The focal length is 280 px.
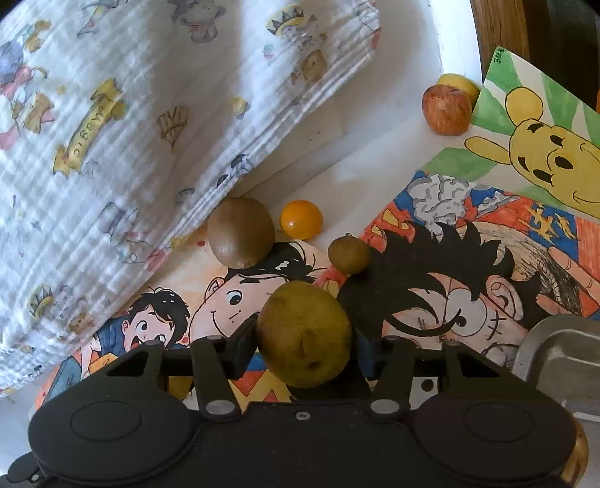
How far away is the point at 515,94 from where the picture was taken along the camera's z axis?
22.3cm

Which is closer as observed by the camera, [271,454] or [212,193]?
[271,454]

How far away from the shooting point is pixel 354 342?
0.12 meters

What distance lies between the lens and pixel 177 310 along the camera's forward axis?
225 millimetres

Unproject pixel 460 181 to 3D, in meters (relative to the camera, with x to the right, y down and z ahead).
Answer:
(0.134, -0.066, 0.206)

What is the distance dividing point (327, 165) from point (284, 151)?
0.06 m

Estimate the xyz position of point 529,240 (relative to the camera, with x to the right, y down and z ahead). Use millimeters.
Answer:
(160, -13, 151)

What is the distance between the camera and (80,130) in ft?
0.40

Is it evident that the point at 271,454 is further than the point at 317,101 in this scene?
No

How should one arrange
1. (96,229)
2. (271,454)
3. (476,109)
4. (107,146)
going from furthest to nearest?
(476,109), (96,229), (107,146), (271,454)

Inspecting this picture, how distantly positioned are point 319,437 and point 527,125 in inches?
14.49

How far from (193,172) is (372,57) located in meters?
0.21

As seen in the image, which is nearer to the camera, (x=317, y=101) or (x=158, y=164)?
(x=158, y=164)

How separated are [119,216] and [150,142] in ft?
0.19

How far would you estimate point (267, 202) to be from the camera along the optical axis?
0.27m

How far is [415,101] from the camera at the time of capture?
0.30m

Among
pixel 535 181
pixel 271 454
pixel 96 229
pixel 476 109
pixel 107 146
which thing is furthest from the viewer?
pixel 476 109

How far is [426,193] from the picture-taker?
22.0 cm

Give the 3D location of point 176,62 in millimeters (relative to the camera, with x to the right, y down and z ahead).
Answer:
(-86, -135, 144)

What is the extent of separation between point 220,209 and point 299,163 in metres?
0.10

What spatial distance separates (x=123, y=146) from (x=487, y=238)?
260 millimetres

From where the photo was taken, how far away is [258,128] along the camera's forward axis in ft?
0.67

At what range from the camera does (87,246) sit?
16.4 cm
